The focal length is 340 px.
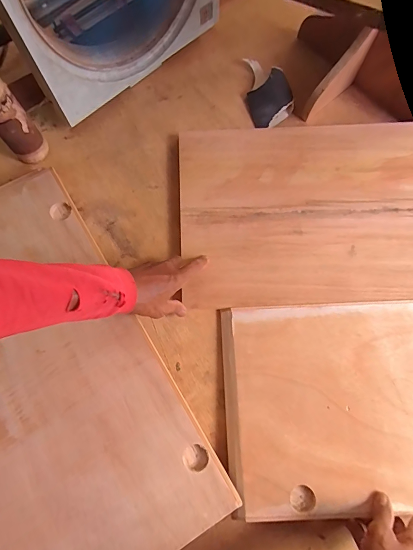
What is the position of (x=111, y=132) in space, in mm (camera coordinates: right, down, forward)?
(-191, -288, 683)

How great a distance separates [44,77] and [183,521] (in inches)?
27.22

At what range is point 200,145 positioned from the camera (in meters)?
0.649

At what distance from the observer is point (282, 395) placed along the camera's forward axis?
1.698 feet

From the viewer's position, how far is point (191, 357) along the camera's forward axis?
560 mm

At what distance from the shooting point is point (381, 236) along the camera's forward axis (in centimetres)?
59.1

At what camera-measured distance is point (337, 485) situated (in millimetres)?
477

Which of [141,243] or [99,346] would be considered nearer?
[99,346]

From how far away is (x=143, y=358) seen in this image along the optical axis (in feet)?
1.661

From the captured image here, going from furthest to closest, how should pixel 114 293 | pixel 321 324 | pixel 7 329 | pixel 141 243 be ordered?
pixel 141 243 > pixel 321 324 > pixel 114 293 > pixel 7 329

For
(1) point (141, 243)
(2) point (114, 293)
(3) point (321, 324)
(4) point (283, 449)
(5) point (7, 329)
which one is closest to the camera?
(5) point (7, 329)

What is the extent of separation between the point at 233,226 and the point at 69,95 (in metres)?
0.375

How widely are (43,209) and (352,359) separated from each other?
563mm

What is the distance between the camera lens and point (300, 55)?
704 mm

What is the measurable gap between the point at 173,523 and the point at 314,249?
45.8 centimetres

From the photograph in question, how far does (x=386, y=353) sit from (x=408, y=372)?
4.1 centimetres

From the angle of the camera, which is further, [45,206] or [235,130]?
[235,130]

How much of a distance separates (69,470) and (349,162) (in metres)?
0.677

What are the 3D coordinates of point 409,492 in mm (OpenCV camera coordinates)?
(284, 304, 473)

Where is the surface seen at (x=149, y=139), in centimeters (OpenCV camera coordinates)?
(-11.3, -27.1, 67.3)

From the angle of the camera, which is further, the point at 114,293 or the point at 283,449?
the point at 283,449

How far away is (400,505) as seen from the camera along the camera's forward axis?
0.468 metres

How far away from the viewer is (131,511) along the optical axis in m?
0.452
